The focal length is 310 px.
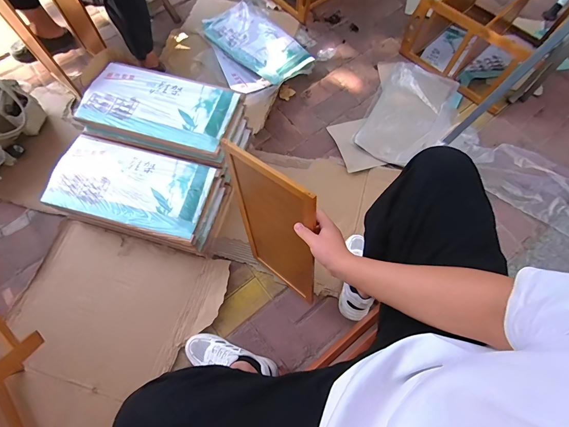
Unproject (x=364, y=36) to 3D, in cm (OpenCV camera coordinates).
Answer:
(39.2, -87.1, 154.1)

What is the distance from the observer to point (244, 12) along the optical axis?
4.769 feet

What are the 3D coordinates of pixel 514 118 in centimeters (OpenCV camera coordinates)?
(95.8, -39.7, 131.4)

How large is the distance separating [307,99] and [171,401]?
4.004 feet

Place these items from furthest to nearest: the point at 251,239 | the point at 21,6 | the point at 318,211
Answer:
1. the point at 21,6
2. the point at 251,239
3. the point at 318,211

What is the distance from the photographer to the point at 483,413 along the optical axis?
24.5cm

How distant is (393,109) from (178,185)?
0.918 m

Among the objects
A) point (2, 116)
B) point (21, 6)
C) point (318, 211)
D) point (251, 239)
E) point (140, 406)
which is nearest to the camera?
point (140, 406)

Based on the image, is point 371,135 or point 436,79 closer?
point 371,135

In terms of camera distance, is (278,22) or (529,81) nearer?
(529,81)

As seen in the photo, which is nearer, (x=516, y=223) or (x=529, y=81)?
(x=516, y=223)

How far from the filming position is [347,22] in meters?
1.531

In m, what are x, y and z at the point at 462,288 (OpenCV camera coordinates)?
(0.247, 0.104, 0.432)

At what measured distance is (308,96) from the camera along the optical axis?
135.6 centimetres

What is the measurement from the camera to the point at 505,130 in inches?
50.98

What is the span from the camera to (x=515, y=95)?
1397mm

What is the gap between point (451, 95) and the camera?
1.368 meters

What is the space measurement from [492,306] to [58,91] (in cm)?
166.8

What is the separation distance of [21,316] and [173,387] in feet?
2.630

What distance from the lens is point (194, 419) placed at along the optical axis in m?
0.453

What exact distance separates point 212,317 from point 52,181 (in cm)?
65.9

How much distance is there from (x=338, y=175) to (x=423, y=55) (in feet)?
2.616

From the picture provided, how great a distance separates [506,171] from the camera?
1182mm
